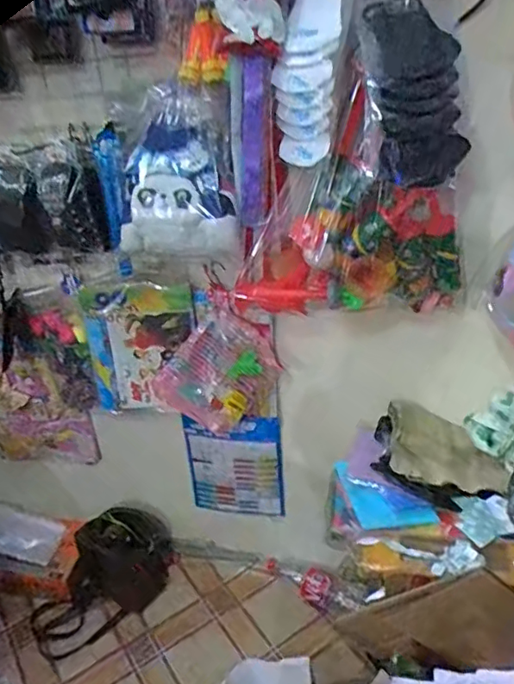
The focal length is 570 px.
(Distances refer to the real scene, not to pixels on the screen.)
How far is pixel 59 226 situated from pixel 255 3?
562mm

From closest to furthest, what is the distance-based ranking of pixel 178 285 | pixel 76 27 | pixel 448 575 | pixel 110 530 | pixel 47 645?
pixel 76 27
pixel 448 575
pixel 178 285
pixel 47 645
pixel 110 530

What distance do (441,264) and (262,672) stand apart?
0.914 meters

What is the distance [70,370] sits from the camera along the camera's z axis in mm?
1361

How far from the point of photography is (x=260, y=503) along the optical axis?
1.562 meters

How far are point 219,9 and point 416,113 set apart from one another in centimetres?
32.9

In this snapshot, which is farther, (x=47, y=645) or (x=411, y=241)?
(x=47, y=645)

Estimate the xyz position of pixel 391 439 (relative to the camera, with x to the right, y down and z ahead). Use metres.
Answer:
(0.281, 0.203, 1.183)

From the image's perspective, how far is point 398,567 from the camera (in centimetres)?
107.3

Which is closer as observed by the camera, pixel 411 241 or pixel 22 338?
pixel 411 241

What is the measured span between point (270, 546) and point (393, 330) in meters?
0.784

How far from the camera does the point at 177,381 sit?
128.2 cm

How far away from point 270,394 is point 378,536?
38.7 cm

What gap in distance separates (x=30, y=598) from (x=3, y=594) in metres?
0.071

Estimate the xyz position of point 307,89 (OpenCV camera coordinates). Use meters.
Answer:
(0.076, -0.379, 0.852)

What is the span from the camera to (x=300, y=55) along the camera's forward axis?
84.7 centimetres

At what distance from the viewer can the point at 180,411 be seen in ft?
4.347

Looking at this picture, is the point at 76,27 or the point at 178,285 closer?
the point at 76,27

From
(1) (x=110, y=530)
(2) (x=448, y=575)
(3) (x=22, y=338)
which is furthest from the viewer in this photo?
(1) (x=110, y=530)

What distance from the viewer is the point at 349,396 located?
52.61 inches

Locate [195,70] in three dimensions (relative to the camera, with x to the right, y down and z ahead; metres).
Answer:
(-0.099, -0.437, 0.913)

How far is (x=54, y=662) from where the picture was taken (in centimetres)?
145.7

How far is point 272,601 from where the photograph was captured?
62.96 inches
